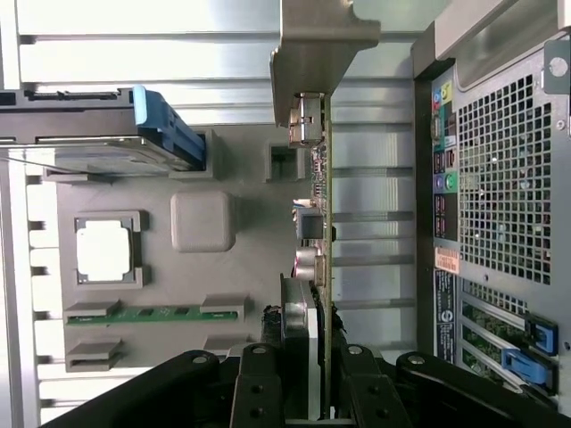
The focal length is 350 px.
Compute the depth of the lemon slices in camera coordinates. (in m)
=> I can't tell, because I don't see any lemon slices.
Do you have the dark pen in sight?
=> No
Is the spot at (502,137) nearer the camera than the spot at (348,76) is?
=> Yes
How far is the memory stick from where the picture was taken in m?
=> About 0.289 m.
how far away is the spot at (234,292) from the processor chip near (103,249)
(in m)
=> I get 0.113 m.
